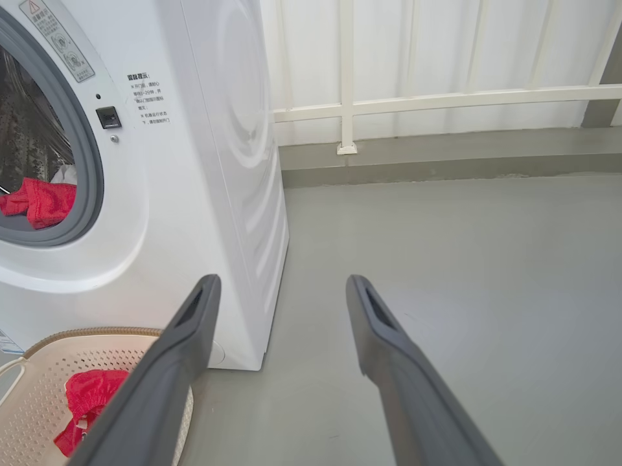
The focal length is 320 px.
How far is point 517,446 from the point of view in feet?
1.55

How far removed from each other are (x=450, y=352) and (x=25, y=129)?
40.45 inches

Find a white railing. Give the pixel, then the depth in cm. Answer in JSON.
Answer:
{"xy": [474, 97], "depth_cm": 120.8}

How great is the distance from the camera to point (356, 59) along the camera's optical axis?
1.19 metres

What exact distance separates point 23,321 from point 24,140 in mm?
413

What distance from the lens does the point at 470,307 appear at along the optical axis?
706mm

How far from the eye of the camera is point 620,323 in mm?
647

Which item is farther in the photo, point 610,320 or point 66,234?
point 610,320

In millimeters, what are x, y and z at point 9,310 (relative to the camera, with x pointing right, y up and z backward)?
(-564, -144, -514)

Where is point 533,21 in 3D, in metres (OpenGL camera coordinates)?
(0.683, 0.654, -1.082)

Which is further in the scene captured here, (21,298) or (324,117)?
(324,117)

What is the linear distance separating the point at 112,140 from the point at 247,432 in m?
0.48

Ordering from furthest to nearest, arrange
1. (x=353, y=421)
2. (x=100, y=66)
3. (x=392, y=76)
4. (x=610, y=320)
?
(x=392, y=76) > (x=610, y=320) > (x=353, y=421) > (x=100, y=66)

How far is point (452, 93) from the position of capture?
4.029 feet

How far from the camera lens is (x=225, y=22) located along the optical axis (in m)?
0.42

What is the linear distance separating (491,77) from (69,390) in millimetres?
1459

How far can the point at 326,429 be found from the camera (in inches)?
19.73

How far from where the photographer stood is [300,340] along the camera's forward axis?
2.139 feet
